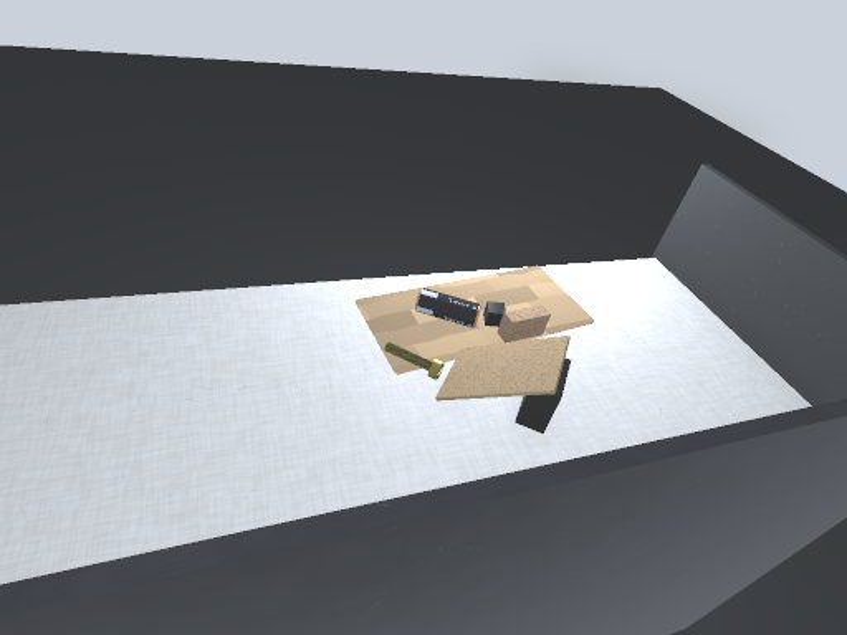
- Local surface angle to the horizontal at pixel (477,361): 35°
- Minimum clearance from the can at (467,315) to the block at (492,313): 1.4 centimeters
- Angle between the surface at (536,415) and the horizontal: 90°
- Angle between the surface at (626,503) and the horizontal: 90°
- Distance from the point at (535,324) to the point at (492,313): 9.2 centimeters
